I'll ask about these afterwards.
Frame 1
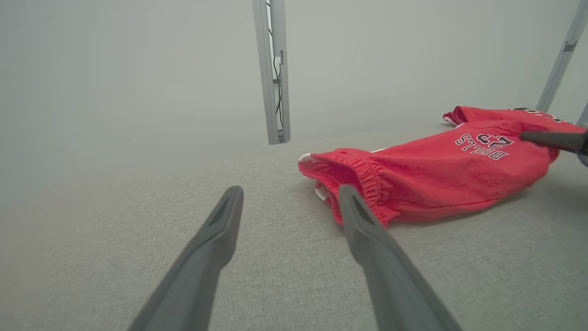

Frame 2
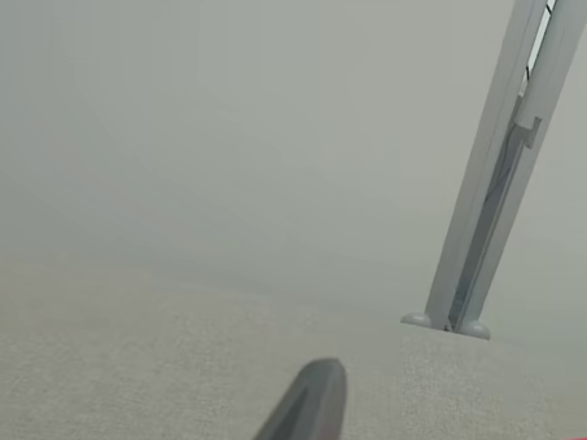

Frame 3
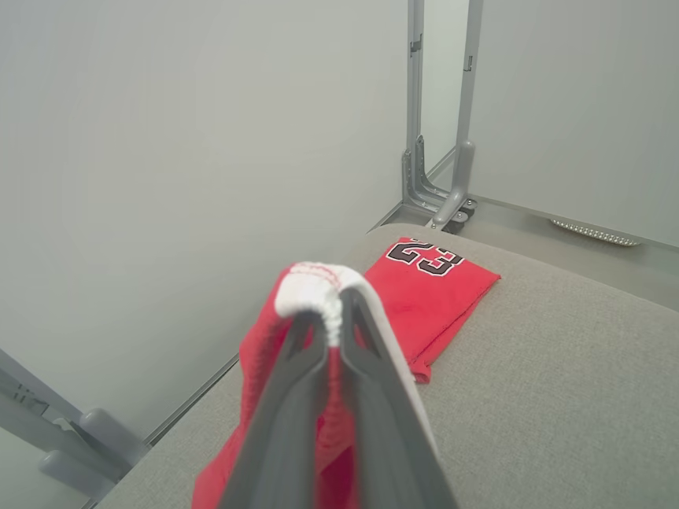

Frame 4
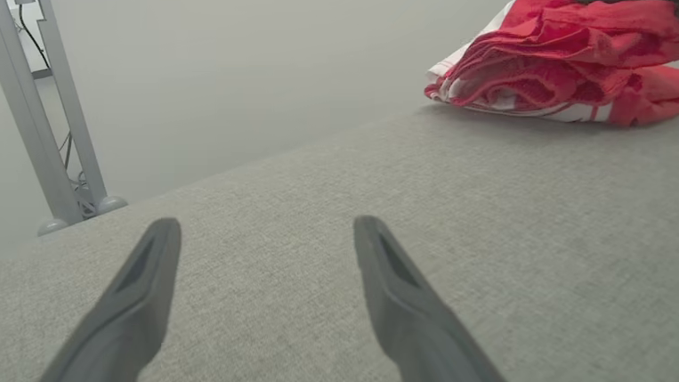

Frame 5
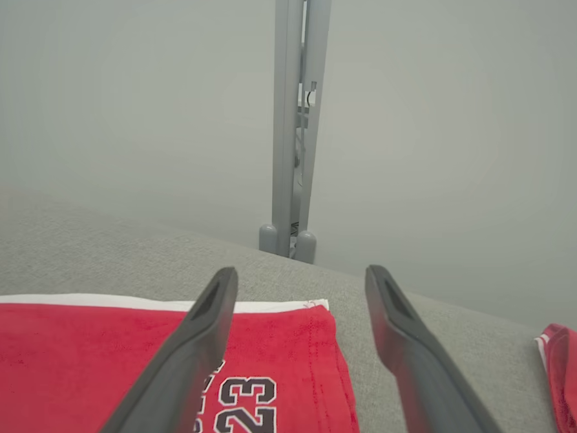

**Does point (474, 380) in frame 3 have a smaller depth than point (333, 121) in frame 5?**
Yes.

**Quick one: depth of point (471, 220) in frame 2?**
Approximately 71.9 cm.

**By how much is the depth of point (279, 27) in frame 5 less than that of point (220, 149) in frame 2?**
25.6 cm.

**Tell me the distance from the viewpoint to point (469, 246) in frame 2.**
Approximately 73.8 cm.

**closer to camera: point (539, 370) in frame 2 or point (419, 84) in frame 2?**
Point (539, 370) in frame 2.

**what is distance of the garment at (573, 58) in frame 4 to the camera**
Approximately 31.4 cm.

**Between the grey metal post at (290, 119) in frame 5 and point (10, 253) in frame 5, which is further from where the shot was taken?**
The grey metal post at (290, 119) in frame 5.

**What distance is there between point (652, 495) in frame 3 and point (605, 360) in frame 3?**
Approximately 14.4 cm.

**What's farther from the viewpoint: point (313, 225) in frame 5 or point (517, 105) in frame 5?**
Point (313, 225) in frame 5.

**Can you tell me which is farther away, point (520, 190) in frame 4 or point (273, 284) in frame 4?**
Point (520, 190) in frame 4.

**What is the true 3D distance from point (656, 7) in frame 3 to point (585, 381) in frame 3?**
Approximately 50.6 cm.

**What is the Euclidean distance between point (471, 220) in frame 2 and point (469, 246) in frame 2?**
Approximately 3.6 cm.

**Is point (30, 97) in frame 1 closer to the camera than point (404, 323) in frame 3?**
No.

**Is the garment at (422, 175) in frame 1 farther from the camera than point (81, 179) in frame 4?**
No.

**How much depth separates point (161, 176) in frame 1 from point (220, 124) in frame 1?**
Approximately 32.5 cm.

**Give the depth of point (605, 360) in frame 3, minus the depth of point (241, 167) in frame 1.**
6.7 cm.

